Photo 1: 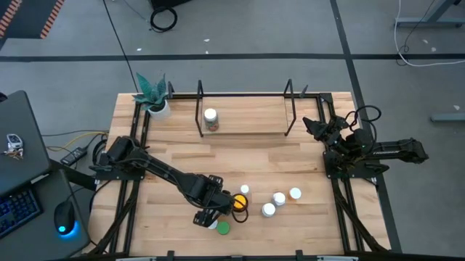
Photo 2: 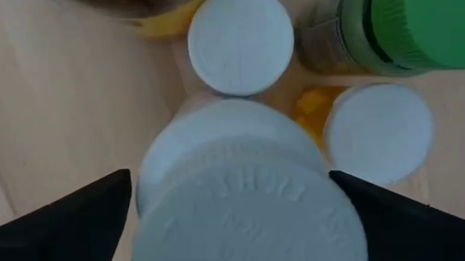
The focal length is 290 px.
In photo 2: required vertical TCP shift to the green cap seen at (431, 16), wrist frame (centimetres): 6.0 up
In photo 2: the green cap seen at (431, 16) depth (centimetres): 9.0
